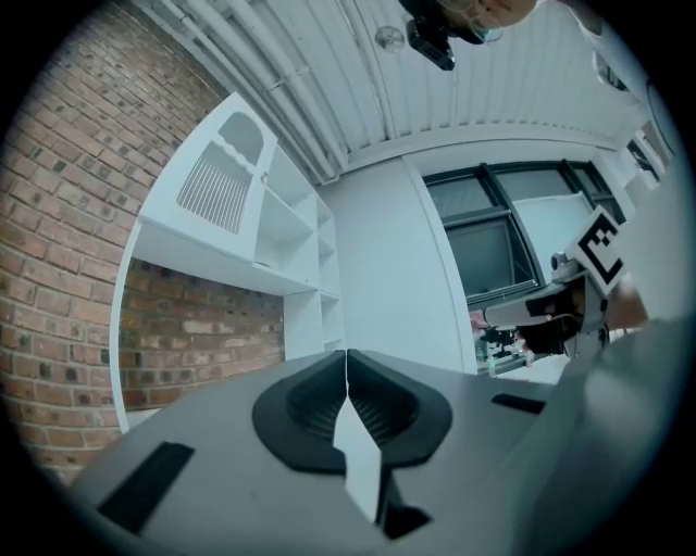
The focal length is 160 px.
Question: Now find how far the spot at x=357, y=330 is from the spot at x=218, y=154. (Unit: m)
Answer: 1.233 metres

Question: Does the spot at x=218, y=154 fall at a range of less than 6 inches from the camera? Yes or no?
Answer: no

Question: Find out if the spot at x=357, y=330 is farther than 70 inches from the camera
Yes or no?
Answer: no

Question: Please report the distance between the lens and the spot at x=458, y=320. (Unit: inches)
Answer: 39.6 inches

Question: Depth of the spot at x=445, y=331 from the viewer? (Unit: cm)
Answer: 101.7 centimetres

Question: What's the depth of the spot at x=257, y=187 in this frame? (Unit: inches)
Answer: 18.4 inches

